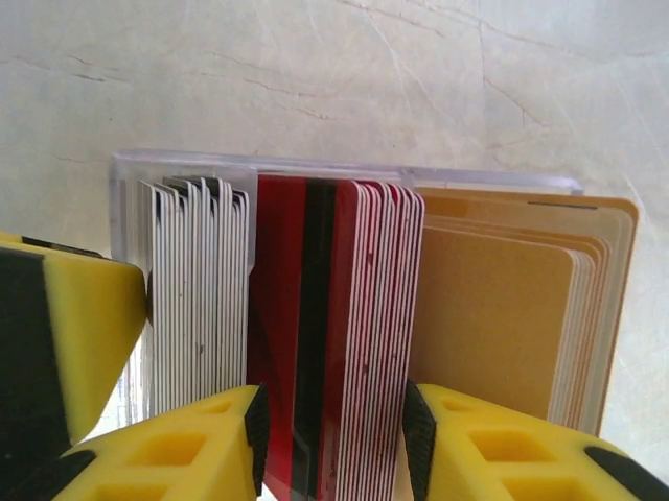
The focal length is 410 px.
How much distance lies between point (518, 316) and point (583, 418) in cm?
2.3

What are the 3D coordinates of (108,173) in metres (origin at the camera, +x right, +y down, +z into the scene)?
(-0.074, -0.026, 0.136)

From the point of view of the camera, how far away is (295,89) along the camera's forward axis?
13.5 centimetres

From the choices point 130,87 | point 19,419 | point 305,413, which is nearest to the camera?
point 19,419

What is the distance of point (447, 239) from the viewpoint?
0.089m

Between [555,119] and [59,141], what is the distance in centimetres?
16.7

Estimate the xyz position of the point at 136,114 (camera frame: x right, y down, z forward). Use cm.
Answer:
(-6.3, -4.5, 13.4)

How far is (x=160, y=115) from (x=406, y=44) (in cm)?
8.4

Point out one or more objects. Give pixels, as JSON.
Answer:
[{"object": "clear rack", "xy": [345, 167]}]

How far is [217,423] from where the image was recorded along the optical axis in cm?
7.2

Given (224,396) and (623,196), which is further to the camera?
(623,196)

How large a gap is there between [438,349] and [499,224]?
0.030 m

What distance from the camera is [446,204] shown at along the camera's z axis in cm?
9.5

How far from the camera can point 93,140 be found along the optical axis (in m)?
0.134

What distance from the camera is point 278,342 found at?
0.095m

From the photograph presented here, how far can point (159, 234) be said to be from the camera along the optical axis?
84mm

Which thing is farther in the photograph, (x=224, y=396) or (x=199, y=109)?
(x=199, y=109)

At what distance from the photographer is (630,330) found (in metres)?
0.156
